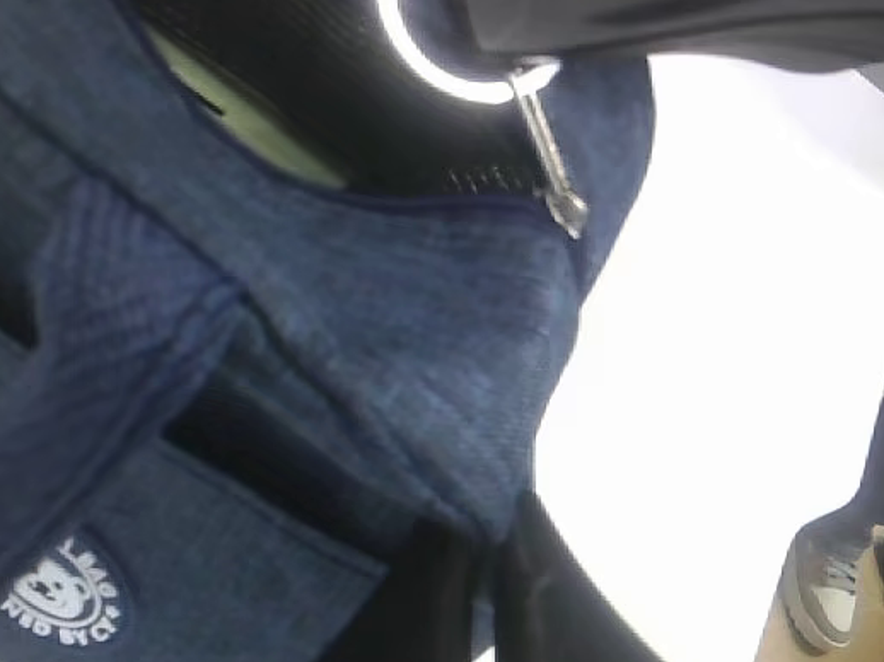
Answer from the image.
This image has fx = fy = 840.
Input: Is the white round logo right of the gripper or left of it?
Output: left
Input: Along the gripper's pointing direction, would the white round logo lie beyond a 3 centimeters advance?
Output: no
